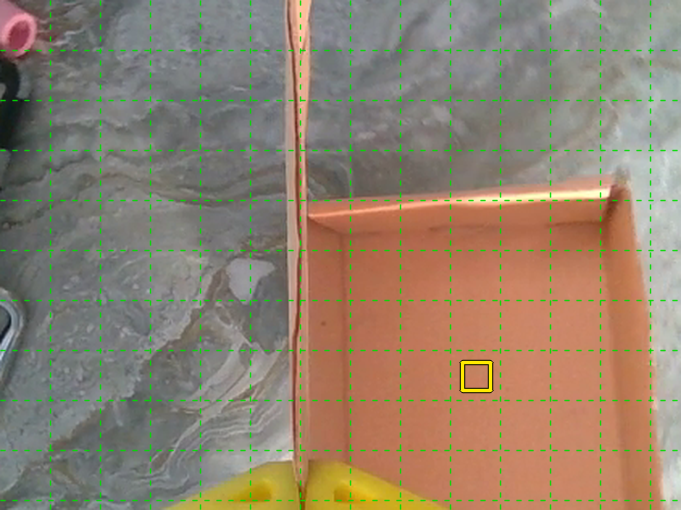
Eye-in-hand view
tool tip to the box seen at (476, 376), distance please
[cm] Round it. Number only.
16
